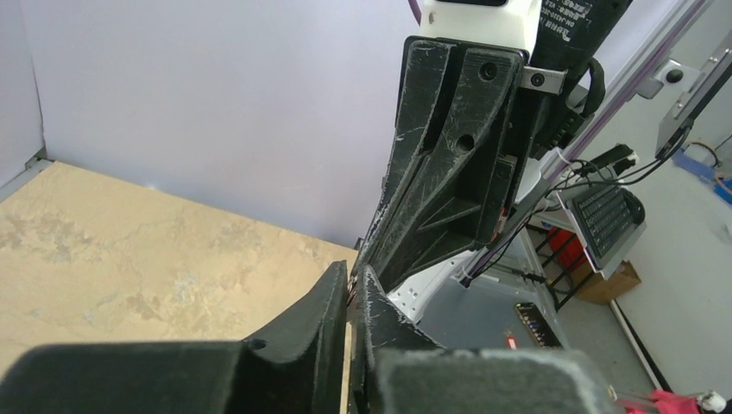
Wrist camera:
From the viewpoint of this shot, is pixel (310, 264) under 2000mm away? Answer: yep
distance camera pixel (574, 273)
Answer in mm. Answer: 2383mm
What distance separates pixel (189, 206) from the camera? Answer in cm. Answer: 84.5cm
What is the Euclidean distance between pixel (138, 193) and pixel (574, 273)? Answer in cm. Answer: 245.0cm
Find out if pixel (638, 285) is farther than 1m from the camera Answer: yep
